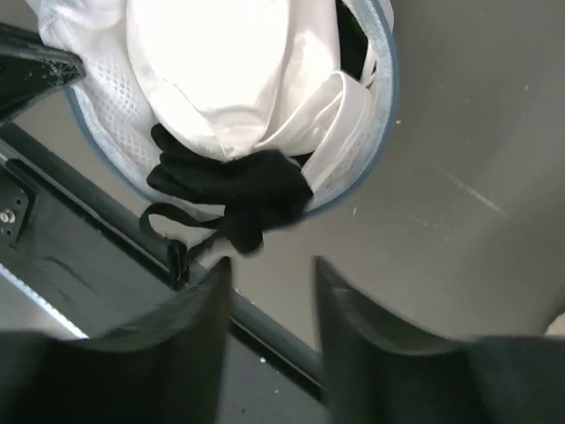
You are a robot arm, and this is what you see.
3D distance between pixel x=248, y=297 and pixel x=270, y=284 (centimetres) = 2.6
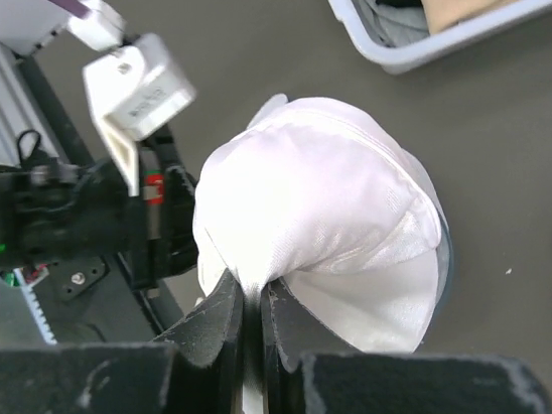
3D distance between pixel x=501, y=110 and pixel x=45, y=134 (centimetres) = 54.5
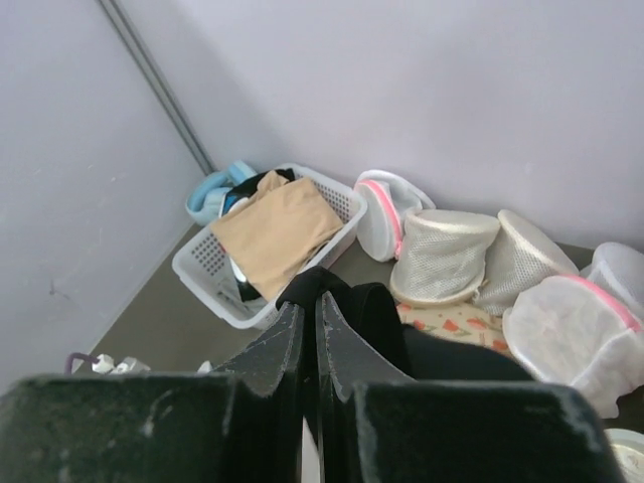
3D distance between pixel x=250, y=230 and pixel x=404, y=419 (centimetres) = 76.5
